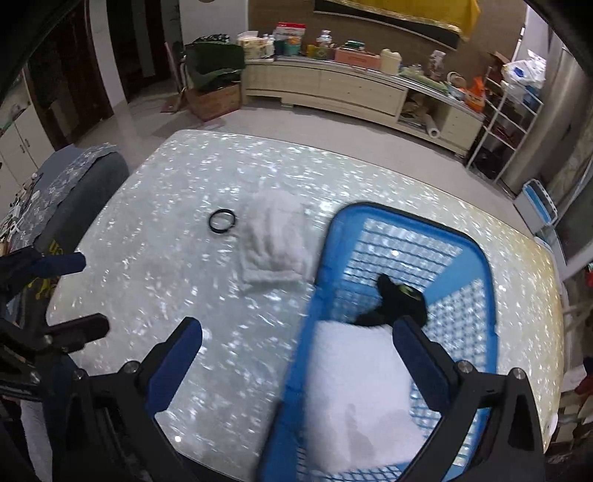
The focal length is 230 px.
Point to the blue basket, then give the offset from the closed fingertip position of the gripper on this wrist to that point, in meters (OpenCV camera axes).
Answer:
(478, 296), offset (0.185, 0.009, 0.048)

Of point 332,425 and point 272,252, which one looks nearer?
point 332,425

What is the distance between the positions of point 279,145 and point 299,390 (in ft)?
1.518

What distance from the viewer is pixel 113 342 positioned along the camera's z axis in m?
0.232

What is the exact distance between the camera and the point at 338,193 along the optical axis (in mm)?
388

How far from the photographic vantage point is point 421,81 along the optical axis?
0.965m

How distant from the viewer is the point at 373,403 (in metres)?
0.139

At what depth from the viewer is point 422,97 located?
119.7cm

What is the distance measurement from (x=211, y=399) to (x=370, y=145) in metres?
1.409

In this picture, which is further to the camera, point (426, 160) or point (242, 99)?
point (242, 99)

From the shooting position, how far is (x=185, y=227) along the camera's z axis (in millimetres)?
337

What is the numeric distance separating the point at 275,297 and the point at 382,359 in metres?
0.159

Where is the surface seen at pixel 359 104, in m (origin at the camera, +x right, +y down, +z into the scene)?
(0.411, -0.988, 1.246)

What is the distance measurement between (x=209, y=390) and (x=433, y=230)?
30.5 centimetres

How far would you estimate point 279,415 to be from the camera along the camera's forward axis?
0.372 feet

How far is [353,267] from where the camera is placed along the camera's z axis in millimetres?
268

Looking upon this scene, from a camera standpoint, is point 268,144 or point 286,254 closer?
point 286,254

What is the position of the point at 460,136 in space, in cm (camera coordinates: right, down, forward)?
(113.9, -81.4, 113.8)
